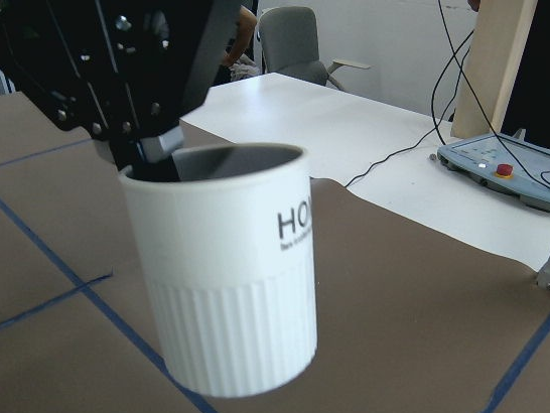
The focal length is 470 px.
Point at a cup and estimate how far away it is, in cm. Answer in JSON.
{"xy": [224, 234], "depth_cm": 18.7}
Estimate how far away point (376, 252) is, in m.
0.599
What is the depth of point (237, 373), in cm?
21.4
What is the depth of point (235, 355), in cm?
21.1
